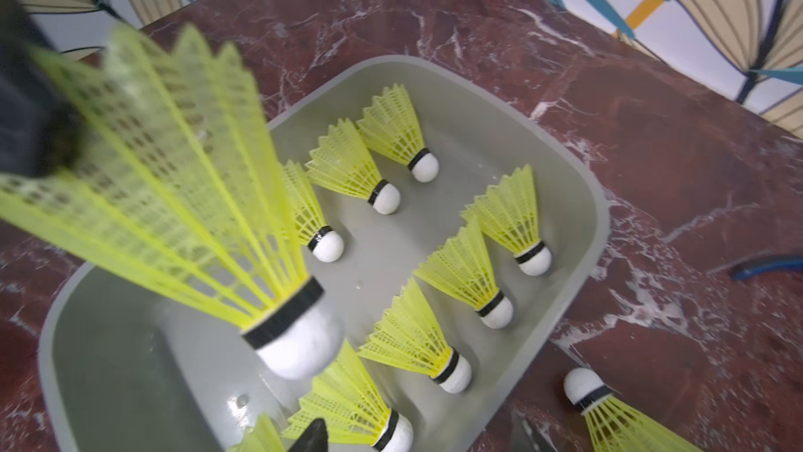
Query: Is the straight-line distance from the robot's fingertips to the shallow grey-beige plastic tray located at (155, 381) at most 30 centimetres?
1: No 2: Yes
Result: 2
Query: Would the fingertips end up short of the neon yellow-green plastic shuttlecock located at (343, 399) if the gripper moved forward exactly 5 centimetres?
1: No 2: Yes
Result: 2
Query: Looking at this image, is the shallow grey-beige plastic tray located at (155, 381) placed to the right or the left of the neon yellow-green plastic shuttlecock?
1: left 2: right
Result: 1
